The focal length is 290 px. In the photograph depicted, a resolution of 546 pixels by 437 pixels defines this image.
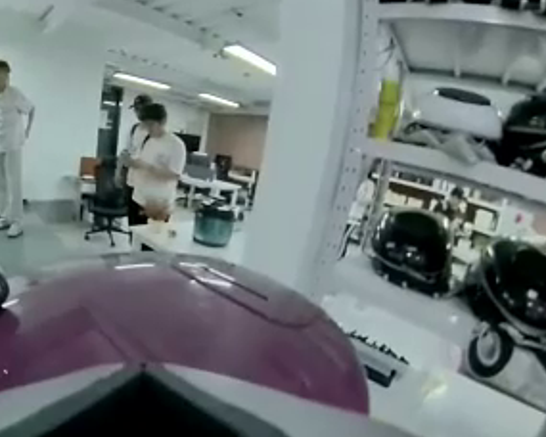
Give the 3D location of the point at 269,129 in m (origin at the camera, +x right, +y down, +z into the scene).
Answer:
(-0.003, -0.283, 0.938)

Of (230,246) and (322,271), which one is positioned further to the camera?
(230,246)

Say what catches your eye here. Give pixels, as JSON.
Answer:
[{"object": "lid", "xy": [163, 311]}]

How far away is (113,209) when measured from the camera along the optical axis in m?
3.24

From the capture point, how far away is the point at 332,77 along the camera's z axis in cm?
82.4

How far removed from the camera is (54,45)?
2658mm

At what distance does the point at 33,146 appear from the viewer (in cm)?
280.3

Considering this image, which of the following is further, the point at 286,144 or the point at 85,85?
the point at 85,85

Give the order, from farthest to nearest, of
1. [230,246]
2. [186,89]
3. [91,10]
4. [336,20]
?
[186,89], [91,10], [230,246], [336,20]

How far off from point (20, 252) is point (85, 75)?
2.68m

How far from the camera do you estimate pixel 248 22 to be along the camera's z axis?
3.02 metres

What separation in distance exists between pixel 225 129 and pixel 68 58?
12.287 feet

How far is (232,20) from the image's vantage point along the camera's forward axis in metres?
2.97

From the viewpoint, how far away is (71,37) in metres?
2.83

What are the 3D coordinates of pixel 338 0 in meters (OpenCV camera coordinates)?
(0.236, -0.614, 0.779)

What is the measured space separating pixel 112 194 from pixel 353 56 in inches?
134.49

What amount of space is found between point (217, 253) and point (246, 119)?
4.93 meters

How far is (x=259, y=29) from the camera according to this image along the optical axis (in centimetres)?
320.1
